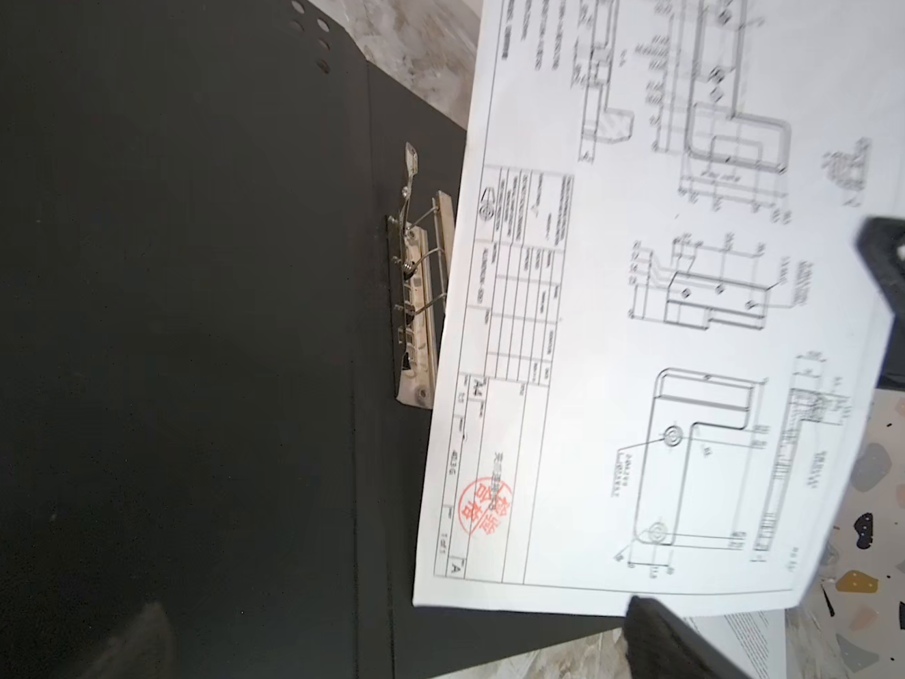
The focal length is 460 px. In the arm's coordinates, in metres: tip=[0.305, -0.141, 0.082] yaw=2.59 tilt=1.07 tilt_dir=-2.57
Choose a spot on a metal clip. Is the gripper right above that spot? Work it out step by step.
Metal clip: at (420, 296)
Where the gripper would land: (260, 627)
Error right in the image ≈ 0.067 m
Error up in the image ≈ 0.139 m
Image right, in the arm's axes = (cos(yaw), sin(yaw)) = (cos(2.59), sin(2.59)) = (-0.852, 0.524)
Image up, in the arm's axes = (-sin(yaw), cos(yaw)) = (-0.524, -0.852)
Move = error right · image right + error up · image up = 0.067 · (-0.852, 0.524) + 0.139 · (-0.524, -0.852) = (-0.130, -0.083) m
Goal = tip + move = (0.305, -0.141) + (-0.130, -0.083) = (0.175, -0.224) m
Length of the move = √((-0.130)² + (-0.083)²) = 0.154 m
Lined up (within 0.02 m)? 0.154 ≥ 0.02, so no
